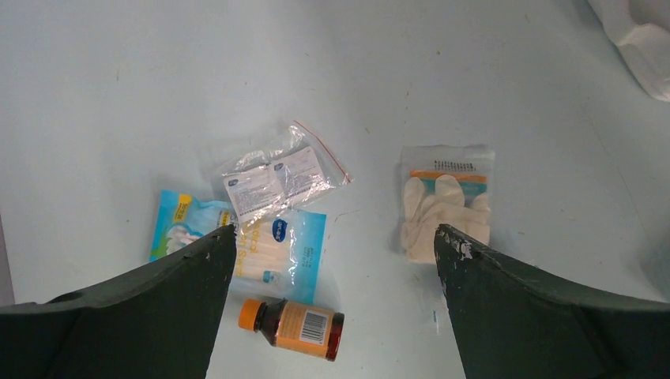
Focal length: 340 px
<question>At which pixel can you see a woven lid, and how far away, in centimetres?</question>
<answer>I'd need a view that shows the woven lid, and this one doesn't.</answer>
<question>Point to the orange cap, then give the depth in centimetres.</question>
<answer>(250, 314), 33 cm</answer>
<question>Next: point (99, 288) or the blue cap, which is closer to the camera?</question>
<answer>I don't see any blue cap in this image.</answer>
